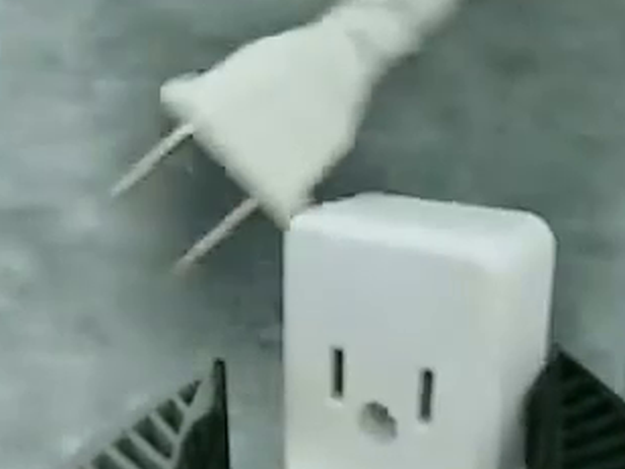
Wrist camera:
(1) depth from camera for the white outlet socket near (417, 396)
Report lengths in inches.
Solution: 4.3 in
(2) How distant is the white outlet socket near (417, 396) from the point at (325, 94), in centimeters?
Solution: 4.0 cm
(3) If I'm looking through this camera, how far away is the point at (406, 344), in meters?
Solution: 0.107 m
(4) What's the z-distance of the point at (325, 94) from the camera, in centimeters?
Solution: 11.8 cm
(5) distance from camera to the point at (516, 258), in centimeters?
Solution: 10.5 cm
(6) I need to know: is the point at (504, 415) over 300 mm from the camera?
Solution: no
